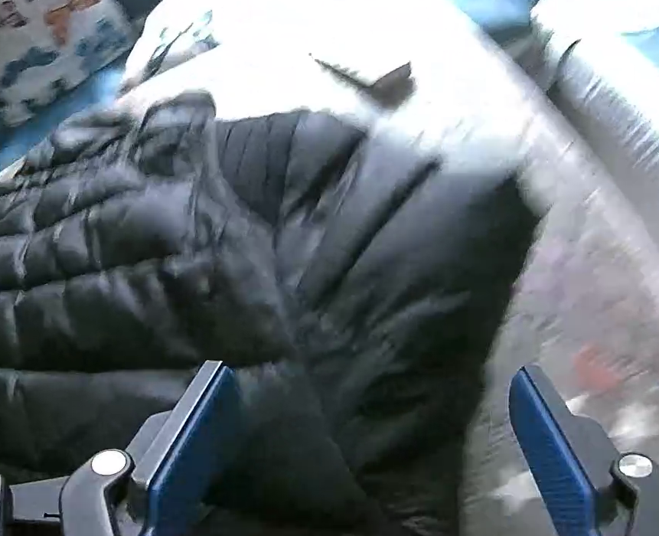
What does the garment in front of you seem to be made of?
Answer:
It seems to be made of a shiny, quilted synthetic fabric with padding inside.
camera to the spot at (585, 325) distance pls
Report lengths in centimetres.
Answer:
19.9 cm.
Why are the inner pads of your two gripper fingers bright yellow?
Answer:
They aren't yellow; they're blue.
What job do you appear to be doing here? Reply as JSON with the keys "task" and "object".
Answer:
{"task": "handling or folding a garment", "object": "puffer jacket"}
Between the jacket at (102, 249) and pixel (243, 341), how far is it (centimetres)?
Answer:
8.3 cm.
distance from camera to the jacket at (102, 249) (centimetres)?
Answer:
17.9 cm.
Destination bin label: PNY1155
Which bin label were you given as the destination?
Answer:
The destination bin label is PNY1155.
